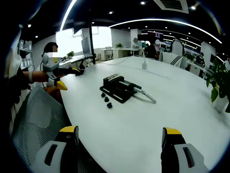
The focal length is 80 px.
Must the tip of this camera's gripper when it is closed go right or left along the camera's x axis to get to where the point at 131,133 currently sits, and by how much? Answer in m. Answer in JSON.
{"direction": "right", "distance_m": 0.030}

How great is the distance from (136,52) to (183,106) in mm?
4330

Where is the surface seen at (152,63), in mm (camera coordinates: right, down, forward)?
(418, -353, 821)

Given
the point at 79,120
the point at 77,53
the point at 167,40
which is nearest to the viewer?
the point at 79,120

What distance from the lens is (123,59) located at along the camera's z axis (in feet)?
3.136

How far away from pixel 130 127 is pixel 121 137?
0.131 feet

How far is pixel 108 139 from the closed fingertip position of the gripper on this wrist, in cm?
7.4

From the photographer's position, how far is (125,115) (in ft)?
0.740

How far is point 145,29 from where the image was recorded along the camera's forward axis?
3886 mm

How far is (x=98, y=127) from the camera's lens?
0.633 feet

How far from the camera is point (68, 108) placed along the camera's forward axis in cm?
25.4

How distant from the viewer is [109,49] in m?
4.000

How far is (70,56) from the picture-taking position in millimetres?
2456

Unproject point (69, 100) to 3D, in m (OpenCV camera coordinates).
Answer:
(-0.223, 0.039, 0.292)

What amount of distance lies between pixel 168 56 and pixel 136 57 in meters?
0.526

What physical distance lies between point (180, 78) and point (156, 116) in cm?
48.5

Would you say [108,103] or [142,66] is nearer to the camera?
[108,103]

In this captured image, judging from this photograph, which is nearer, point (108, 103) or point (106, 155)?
point (106, 155)

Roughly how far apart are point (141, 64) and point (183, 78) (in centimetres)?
45.5

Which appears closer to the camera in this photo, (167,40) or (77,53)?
(77,53)

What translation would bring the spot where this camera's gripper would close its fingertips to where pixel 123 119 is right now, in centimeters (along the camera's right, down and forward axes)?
(1.1, 2.0, 8.8)

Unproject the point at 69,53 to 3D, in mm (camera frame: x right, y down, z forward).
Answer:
(-2038, -1568, 2388)

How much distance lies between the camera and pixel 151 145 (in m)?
0.139

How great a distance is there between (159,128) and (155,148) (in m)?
0.061

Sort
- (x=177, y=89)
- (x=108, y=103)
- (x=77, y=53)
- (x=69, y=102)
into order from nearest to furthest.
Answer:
1. (x=108, y=103)
2. (x=69, y=102)
3. (x=177, y=89)
4. (x=77, y=53)

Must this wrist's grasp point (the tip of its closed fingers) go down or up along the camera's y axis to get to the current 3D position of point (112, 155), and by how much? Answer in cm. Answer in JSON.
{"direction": "down", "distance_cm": 8.1}

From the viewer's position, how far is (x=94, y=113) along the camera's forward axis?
23.5 centimetres
